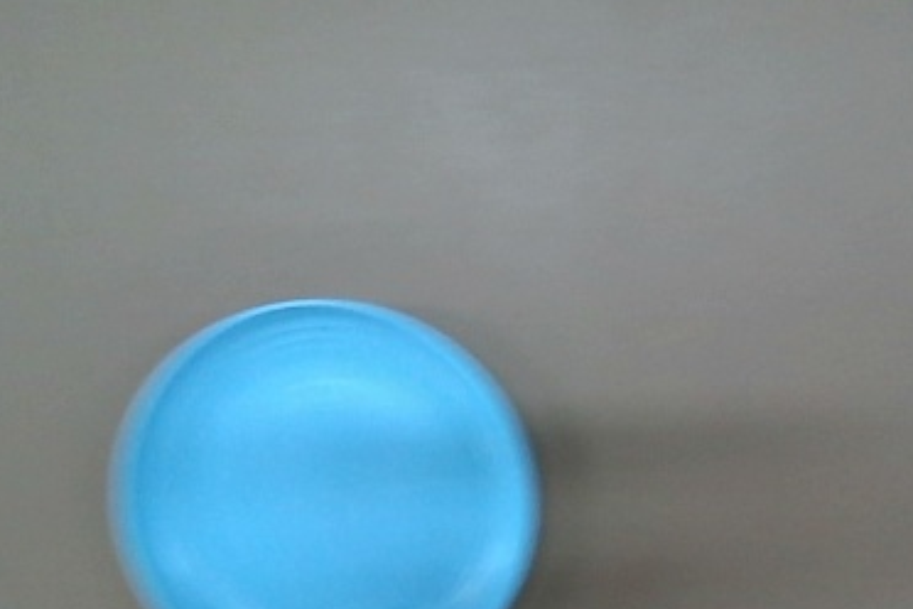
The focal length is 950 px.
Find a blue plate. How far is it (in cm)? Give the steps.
Position in the image: (325, 504)
Opposite edges: (111, 502), (538, 502)
Size in pixels = 538 - 111 = 427 px
Real size ~ 20.2 cm
Distance from the camera = focal length * real size / size in pixels = 950 * 20.2 / 427 = 44.9 cm
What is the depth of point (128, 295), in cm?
45.7
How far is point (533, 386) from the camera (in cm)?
46.6
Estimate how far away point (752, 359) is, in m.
0.464
